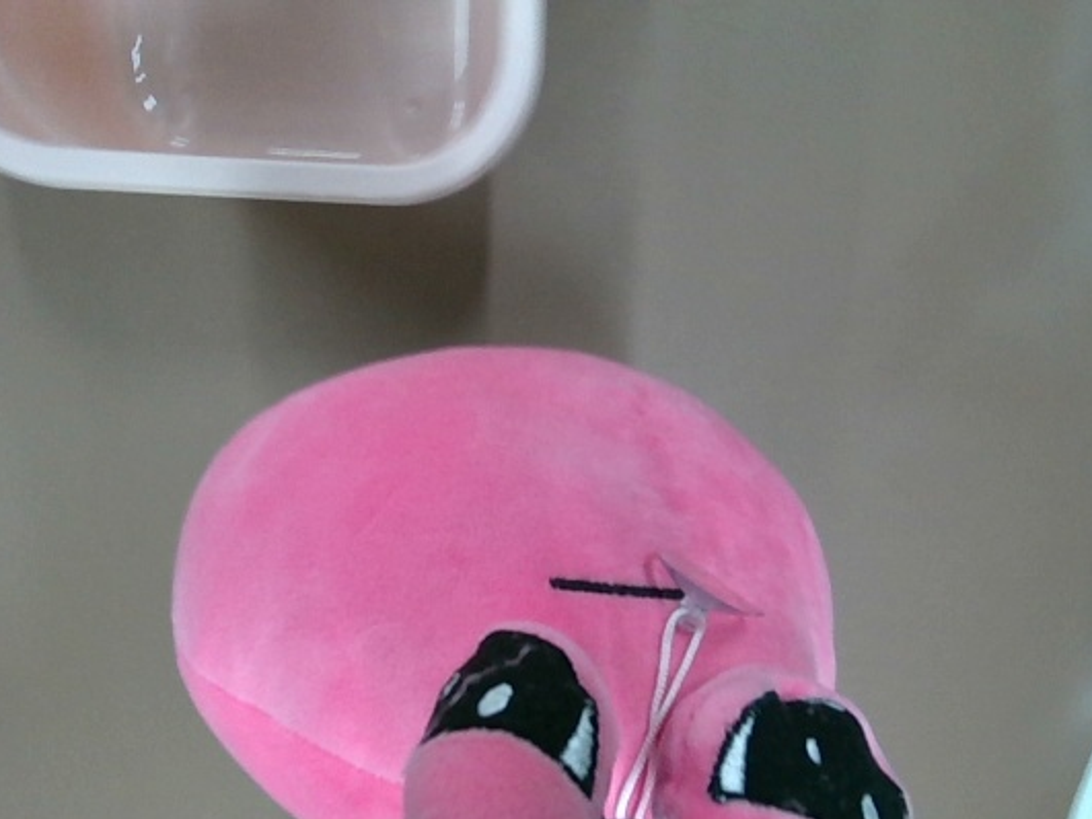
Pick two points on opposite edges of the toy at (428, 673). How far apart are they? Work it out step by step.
Actual size ≈ 16.8 cm
Endpoints: (196, 702), (829, 625)
Size in pixels = sqrt((829 - 196)^2 + (702 - 625)^2) = 638 px
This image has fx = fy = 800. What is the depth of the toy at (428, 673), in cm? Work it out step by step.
Distance from the camera = focal length * actual size / size in pixels = 800 * 16.8 / 638 = 21.1 cm
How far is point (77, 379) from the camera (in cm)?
44.2
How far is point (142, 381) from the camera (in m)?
0.446
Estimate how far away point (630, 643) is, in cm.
19.3
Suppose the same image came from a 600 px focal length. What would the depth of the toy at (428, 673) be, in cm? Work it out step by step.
Distance from the camera = focal length * actual size / size in pixels = 600 * 16.8 / 638 = 15.8 cm
